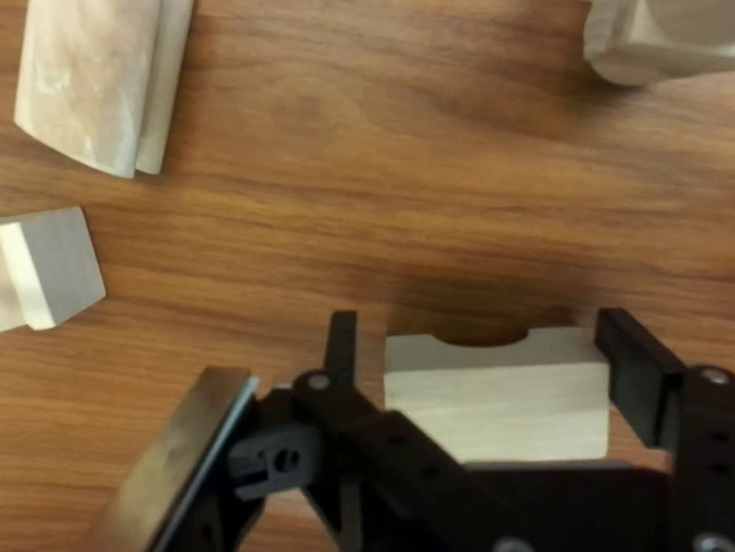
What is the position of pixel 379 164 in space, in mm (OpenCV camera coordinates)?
(4, -34, 174)

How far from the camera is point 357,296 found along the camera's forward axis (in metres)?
0.185

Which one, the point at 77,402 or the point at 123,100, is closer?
the point at 123,100

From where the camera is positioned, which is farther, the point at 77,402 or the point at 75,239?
the point at 77,402

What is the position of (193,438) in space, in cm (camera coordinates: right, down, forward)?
(-3.1, 2.9, 10.0)

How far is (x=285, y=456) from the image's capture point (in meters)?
0.115

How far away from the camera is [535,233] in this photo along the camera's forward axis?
0.174m

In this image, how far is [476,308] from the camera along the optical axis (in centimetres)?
18.2

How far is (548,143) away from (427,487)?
12.1 cm

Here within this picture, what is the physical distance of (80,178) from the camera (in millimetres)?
184

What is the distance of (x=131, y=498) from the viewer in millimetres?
87

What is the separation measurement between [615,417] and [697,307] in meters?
0.045

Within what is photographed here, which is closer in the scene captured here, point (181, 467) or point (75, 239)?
point (181, 467)

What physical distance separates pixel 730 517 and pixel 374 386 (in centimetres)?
12.9

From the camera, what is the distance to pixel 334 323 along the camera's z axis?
148 mm

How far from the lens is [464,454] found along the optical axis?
0.509 feet

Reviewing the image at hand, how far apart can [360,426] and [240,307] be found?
10.3cm

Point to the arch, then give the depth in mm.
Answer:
(498, 411), 153 mm
